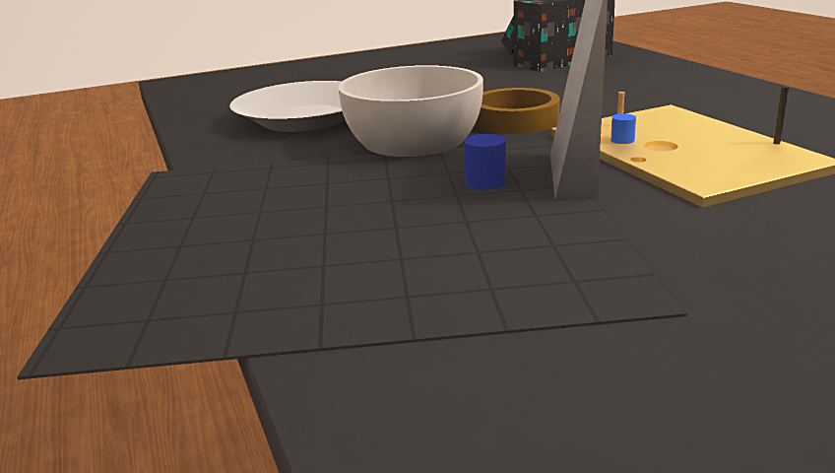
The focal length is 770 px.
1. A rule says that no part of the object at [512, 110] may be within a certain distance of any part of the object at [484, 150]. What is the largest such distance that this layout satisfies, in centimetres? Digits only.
12.5
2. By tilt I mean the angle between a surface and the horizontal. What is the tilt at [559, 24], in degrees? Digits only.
90
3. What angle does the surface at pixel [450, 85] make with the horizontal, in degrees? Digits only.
83
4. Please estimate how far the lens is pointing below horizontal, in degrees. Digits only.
25
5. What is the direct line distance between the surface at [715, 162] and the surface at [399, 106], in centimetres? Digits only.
27.7
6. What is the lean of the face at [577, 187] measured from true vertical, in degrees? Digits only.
0
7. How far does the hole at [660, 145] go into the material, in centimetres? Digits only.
0.4
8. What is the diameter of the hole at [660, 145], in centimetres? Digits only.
3.0
